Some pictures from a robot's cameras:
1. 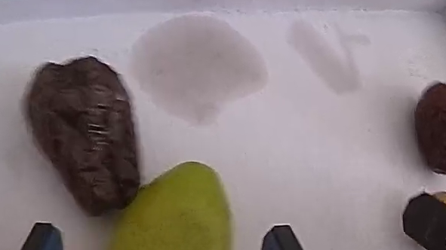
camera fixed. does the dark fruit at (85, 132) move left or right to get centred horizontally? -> right
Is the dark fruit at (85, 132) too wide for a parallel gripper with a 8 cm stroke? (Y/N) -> N
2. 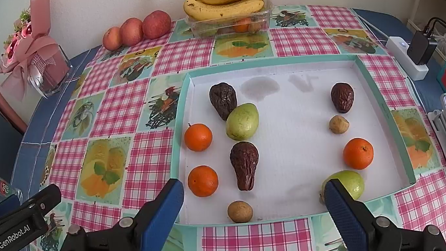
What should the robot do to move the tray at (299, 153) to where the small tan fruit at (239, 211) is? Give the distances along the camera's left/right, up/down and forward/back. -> 7.2 cm to the left, 5.4 cm down and 5.3 cm back
